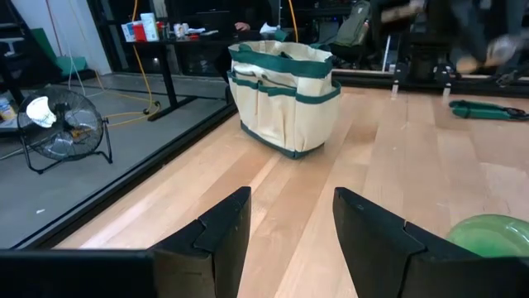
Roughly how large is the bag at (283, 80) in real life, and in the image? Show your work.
Actual span ≈ 16.9 cm
Endpoints: (282, 151), (285, 42)
Span in pixels = √((285 - 282)² + (151 - 42)²) = 109 px
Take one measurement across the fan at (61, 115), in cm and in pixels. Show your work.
Actual span ≈ 50.9 cm
Endpoints: (57, 87), (68, 159)
Span in pixels = √((68 - 57)² + (159 - 87)²) = 73 px
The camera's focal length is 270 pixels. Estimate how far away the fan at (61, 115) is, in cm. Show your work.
Distance from the camera = focal length · actual span / span in pixels = 270 · 50.9 / 73 = 188.3 cm
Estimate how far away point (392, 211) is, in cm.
28.9
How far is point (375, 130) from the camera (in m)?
0.459
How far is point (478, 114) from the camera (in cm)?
47.0
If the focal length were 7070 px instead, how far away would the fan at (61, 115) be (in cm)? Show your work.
Distance from the camera = focal length · actual span / span in pixels = 7070 · 50.9 / 73 = 4929.6 cm
